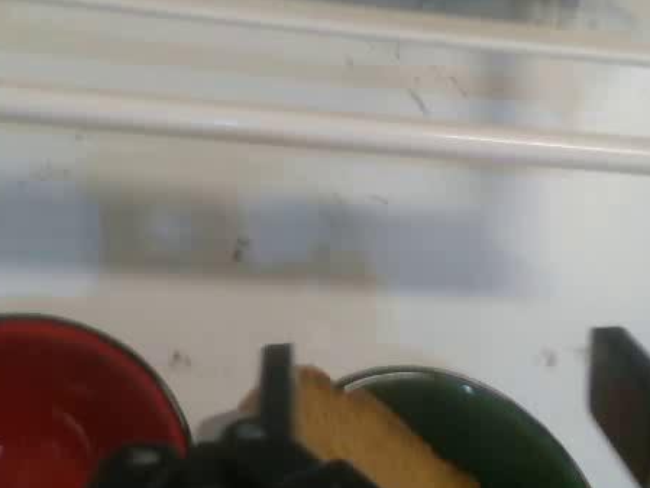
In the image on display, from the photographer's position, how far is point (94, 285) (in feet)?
1.489

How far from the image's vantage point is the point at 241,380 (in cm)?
44.0

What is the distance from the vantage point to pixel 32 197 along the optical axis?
0.475 m

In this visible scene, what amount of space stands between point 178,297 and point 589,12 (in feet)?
1.025

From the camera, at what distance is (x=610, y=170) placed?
40.0 centimetres

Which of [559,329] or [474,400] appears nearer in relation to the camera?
[474,400]

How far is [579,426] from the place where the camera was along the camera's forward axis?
1.498 ft

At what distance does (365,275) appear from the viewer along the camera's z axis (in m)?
0.484

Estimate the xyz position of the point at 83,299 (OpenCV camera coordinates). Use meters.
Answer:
(-0.125, 0.029, 0.449)

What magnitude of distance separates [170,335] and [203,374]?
2.7cm

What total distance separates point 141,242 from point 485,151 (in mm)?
194

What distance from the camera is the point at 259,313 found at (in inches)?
18.16

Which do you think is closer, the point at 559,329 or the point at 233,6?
the point at 233,6

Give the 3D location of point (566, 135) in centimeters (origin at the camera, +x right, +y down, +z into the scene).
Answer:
(10.6, -4.8, 39.2)

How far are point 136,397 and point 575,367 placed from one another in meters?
0.236

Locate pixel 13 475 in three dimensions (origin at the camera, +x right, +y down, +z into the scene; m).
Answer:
(-0.140, 0.104, 0.392)

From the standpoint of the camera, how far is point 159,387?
36.8 cm

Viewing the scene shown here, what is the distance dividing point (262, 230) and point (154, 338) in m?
0.088

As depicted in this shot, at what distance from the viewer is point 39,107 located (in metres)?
0.350

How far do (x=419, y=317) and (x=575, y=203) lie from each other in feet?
0.432

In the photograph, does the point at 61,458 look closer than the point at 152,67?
Yes
